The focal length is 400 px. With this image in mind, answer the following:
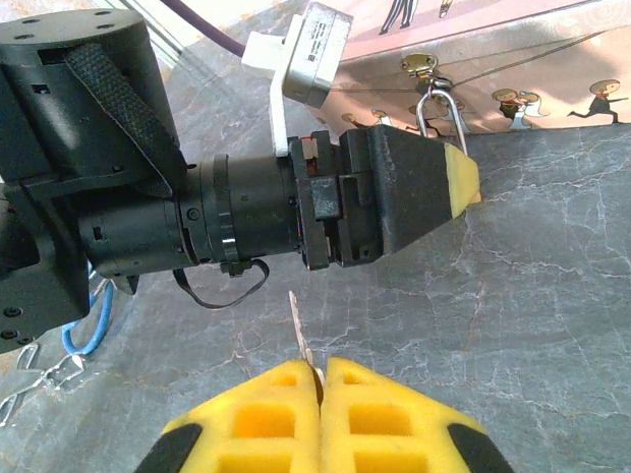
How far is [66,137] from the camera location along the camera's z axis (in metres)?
0.15

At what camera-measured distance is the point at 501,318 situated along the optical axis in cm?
21.1

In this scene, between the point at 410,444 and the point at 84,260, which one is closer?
the point at 410,444

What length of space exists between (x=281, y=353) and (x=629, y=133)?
254 millimetres

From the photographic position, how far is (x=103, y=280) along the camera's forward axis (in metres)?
0.45

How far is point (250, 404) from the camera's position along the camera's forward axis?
72 millimetres

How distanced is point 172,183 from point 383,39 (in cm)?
15.3

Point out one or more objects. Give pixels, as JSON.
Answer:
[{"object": "thin silvery key", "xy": [298, 331]}]

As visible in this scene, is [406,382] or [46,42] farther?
[406,382]

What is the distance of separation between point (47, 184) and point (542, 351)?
0.23 m

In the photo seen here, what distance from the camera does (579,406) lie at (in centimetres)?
17.6

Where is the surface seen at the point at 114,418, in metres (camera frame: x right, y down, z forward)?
(-0.189, 0.171, 0.376)

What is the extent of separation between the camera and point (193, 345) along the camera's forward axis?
1.158ft

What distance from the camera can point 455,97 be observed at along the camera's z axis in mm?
241

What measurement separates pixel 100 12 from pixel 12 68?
0.06 metres

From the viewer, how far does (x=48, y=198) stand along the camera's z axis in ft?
0.53

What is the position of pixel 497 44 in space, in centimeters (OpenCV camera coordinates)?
(8.9, -9.5, 19.1)

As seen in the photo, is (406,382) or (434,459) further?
(406,382)
